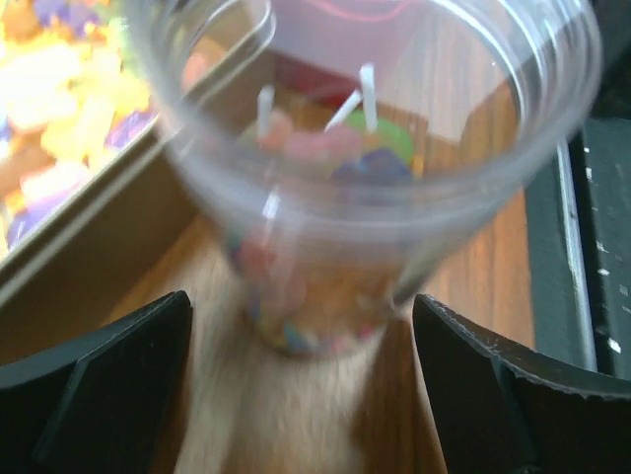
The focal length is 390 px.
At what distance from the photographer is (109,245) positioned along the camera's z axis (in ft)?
0.42

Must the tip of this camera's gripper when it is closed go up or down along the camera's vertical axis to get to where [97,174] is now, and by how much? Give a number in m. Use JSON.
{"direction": "up", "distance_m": 0.043}

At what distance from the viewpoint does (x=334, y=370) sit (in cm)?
14.8

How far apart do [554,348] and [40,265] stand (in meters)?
0.21

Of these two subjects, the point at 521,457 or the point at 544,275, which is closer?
the point at 521,457

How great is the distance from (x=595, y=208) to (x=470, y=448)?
0.16 m

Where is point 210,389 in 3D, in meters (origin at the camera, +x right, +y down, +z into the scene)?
(-0.041, 0.054, 0.140)

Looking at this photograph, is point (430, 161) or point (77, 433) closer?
point (77, 433)

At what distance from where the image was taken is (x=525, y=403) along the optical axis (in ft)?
0.23

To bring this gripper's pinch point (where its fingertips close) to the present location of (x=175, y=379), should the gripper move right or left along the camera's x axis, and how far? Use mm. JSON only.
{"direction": "left", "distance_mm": 44}

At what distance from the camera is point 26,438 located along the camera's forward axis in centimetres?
6.5

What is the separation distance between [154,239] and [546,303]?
0.18m

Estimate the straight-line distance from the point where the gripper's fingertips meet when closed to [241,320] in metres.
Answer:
0.03

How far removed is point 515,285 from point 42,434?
173 millimetres

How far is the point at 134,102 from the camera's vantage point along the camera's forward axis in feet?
0.58

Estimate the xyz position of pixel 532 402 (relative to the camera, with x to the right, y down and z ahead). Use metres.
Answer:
(0.038, 0.029, 0.068)

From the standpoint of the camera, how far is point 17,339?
11.4 cm

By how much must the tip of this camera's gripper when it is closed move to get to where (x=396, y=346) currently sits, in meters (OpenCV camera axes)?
(0.038, 0.018, 0.006)

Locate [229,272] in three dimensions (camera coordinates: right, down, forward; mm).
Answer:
(-38, 13, 159)

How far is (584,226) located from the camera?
195mm

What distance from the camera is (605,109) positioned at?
219 millimetres

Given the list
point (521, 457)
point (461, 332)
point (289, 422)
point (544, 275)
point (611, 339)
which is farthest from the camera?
point (544, 275)

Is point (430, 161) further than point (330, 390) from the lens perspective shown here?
Yes

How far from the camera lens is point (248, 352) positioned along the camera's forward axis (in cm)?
14.7

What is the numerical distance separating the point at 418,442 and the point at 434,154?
0.418 feet

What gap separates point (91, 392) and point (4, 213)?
113 mm

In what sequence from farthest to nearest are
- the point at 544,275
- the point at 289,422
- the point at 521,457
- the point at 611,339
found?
the point at 544,275
the point at 611,339
the point at 289,422
the point at 521,457
